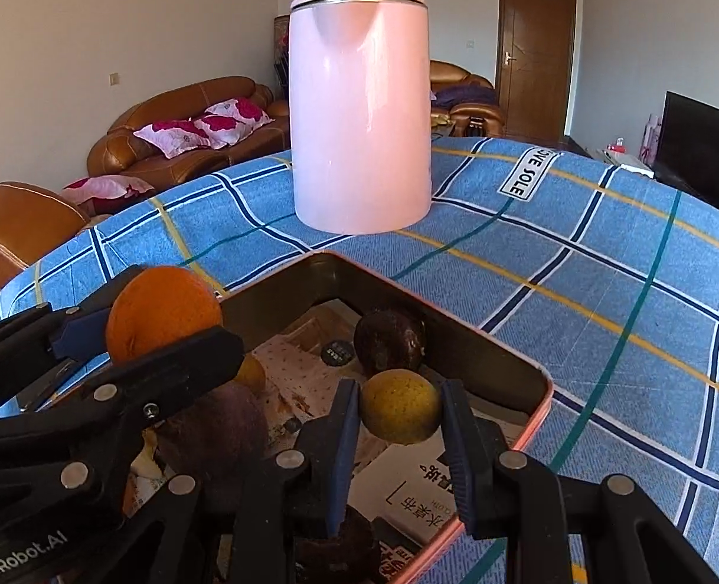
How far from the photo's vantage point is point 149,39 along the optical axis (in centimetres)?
198.4

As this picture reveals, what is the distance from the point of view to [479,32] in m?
3.07

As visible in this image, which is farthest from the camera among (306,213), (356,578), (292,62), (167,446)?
(306,213)

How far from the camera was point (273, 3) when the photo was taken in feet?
10.47

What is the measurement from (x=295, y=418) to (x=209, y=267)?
0.17 metres

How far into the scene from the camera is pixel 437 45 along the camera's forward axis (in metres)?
3.26

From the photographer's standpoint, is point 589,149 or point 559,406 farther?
point 589,149

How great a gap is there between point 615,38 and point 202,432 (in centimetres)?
360.6

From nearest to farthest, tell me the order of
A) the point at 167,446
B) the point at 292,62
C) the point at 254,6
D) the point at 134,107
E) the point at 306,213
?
the point at 167,446
the point at 292,62
the point at 306,213
the point at 134,107
the point at 254,6

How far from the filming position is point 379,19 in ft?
0.69

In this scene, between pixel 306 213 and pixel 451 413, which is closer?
pixel 451 413

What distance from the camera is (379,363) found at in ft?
0.56

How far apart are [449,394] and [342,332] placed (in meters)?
0.11

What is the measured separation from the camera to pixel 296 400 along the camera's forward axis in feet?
0.58

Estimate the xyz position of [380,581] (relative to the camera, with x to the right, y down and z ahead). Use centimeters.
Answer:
(0.4, 10.6, 10.1)

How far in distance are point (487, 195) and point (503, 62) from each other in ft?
13.24

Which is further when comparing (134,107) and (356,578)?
(134,107)

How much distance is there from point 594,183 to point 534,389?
0.27m

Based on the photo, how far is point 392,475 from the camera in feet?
0.46

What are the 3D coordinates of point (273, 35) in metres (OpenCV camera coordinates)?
(-1.103, -3.011, 3.413)

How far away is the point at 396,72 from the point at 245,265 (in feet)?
0.63

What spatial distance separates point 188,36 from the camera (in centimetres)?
234.2

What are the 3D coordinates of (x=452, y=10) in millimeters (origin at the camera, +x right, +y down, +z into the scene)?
(912, -3082, 2974)
